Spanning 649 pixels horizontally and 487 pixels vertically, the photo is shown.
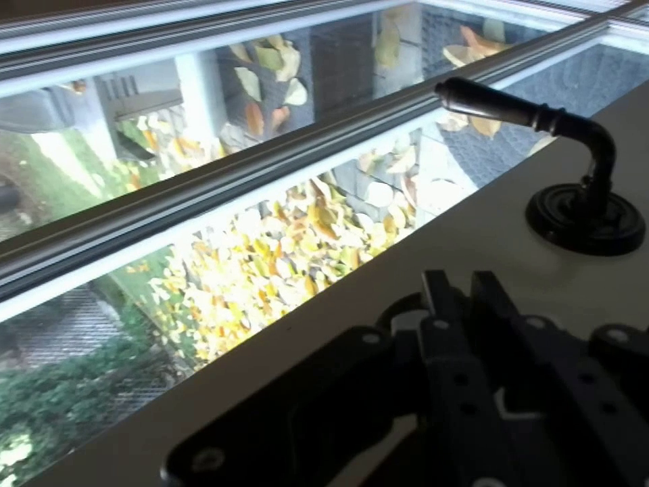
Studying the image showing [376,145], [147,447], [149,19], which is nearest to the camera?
[147,447]

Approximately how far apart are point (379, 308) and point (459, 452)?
175mm

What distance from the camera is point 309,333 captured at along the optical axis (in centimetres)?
23.9

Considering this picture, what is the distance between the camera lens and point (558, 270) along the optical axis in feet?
0.86

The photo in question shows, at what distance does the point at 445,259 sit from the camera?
0.28 meters

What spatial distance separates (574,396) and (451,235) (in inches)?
8.31

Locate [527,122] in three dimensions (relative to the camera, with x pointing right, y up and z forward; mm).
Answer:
(115, 69, 273)

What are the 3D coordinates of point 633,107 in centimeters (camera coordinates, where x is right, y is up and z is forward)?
(27.7, 12.3, 42.2)

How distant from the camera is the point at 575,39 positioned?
67.6cm

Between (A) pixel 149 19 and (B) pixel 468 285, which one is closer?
(B) pixel 468 285

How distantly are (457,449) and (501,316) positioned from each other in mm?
64

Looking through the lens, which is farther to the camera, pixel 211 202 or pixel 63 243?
pixel 211 202

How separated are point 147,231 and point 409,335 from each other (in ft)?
0.84

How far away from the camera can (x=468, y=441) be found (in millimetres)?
77

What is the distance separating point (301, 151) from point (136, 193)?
13.5 centimetres

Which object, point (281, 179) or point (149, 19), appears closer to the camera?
point (281, 179)

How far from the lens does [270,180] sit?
40.4 centimetres

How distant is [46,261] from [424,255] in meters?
0.22

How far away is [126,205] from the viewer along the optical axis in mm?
341

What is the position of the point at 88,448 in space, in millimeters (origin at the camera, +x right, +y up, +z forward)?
(-90, -79, 200)

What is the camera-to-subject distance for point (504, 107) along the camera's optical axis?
27.4cm

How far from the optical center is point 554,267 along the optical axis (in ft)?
0.87

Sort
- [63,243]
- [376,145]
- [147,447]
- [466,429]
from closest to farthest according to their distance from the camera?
1. [466,429]
2. [147,447]
3. [63,243]
4. [376,145]
